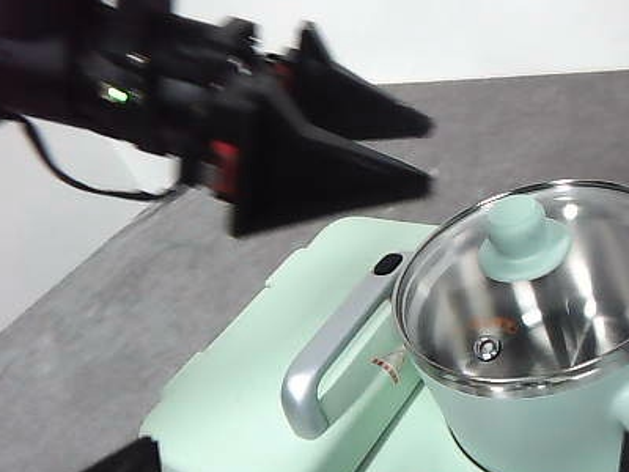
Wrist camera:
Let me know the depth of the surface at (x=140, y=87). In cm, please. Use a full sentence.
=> The range from the camera to the surface at (x=140, y=87) is 30.8 centimeters.
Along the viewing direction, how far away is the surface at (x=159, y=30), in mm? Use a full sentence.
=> The surface at (x=159, y=30) lies at roughly 310 millimeters from the camera.
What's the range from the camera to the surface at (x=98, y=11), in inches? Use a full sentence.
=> The distance between the lens and the surface at (x=98, y=11) is 12.0 inches.
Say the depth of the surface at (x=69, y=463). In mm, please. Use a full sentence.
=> The z-distance from the camera to the surface at (x=69, y=463) is 653 millimeters.
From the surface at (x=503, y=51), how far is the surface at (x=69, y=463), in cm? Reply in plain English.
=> Straight-line distance, the surface at (x=503, y=51) to the surface at (x=69, y=463): 65.1 centimeters.
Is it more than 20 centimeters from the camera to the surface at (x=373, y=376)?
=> Yes
